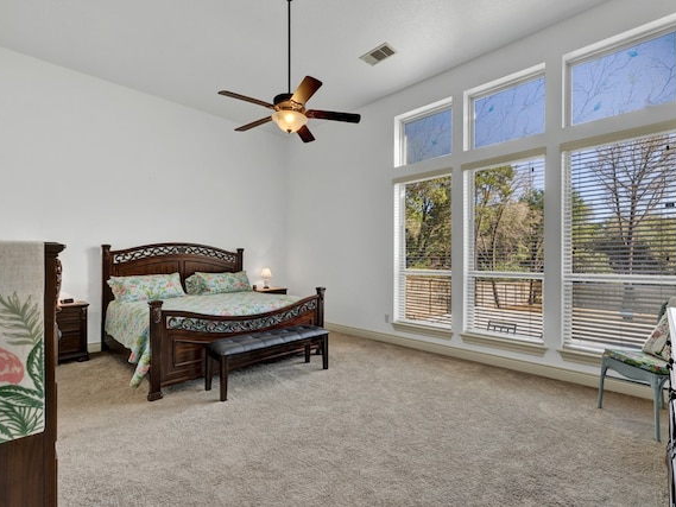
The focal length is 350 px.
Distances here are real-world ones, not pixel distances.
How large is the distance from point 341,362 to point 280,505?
2.20 m

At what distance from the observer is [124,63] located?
159 inches

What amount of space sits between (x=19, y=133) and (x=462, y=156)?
4895mm

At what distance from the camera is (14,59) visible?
387 centimetres

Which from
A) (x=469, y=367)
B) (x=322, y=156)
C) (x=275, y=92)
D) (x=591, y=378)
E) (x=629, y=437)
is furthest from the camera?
(x=322, y=156)

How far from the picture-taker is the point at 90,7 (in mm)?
3113

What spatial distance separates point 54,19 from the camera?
3.31m

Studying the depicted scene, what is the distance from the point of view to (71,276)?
4236 mm

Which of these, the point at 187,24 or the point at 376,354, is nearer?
the point at 187,24

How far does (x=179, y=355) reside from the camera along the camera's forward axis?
307 cm

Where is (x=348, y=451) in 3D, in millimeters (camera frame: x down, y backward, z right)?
(1194, -2110, 66)

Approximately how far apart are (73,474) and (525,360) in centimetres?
368

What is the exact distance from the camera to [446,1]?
293 centimetres

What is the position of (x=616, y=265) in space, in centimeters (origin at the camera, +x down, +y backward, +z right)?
(10, -302, 244)

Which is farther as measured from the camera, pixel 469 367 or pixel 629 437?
pixel 469 367

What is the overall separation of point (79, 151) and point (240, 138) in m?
2.22

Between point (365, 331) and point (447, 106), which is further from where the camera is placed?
point (365, 331)

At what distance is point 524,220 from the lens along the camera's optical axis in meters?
3.58

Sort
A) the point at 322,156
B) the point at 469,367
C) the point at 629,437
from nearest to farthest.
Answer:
the point at 629,437 < the point at 469,367 < the point at 322,156

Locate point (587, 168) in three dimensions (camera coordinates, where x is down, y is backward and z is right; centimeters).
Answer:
(-79, -318, 231)

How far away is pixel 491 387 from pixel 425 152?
113 inches

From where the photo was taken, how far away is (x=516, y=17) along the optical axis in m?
3.16

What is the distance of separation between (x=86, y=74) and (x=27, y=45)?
60 cm
